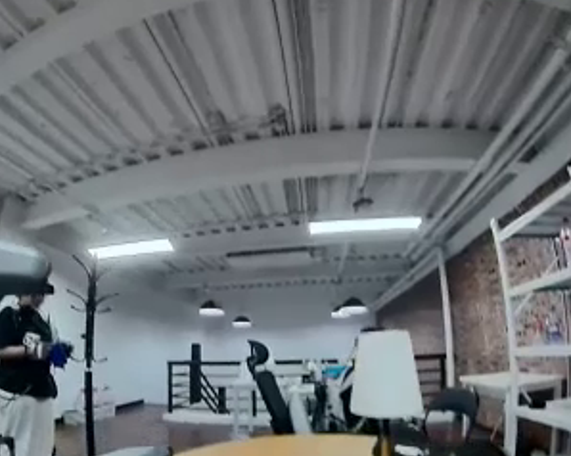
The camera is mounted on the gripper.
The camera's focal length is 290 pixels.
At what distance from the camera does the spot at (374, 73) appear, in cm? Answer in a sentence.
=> In this image, the depth of the spot at (374, 73) is roughly 208.4cm.
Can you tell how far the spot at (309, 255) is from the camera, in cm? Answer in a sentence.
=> The camera is separated from the spot at (309, 255) by 457.3cm.
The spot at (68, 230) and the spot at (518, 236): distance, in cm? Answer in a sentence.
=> From the spot at (68, 230) to the spot at (518, 236) it is 522.7cm.
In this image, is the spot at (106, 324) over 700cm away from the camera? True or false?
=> False
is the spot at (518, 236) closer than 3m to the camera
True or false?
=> True
